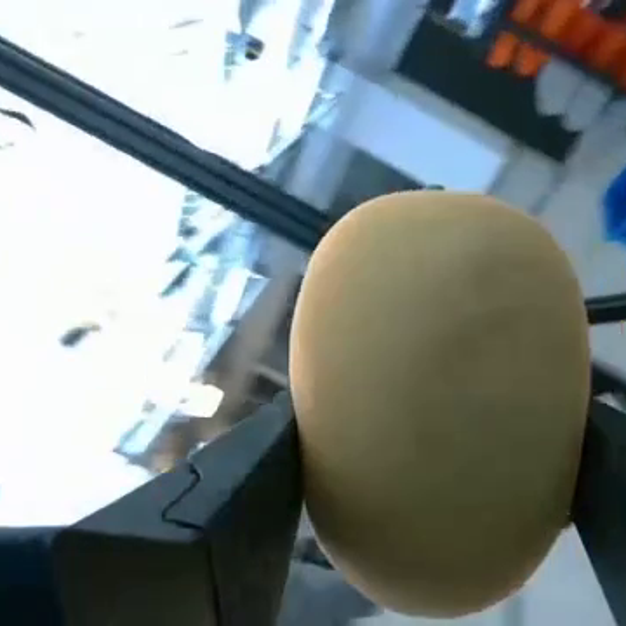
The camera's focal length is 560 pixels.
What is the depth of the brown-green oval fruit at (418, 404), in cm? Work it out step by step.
Real size ≈ 4.6 cm
Edges: (294, 404), (586, 404)
Size in the image = 586 - 294 = 292 px
Distance from the camera = focal length · real size / size in the image = 560 · 4.6 / 292 = 8.8 cm
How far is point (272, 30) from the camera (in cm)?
433.5
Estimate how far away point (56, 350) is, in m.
3.484
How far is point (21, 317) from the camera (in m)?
3.272
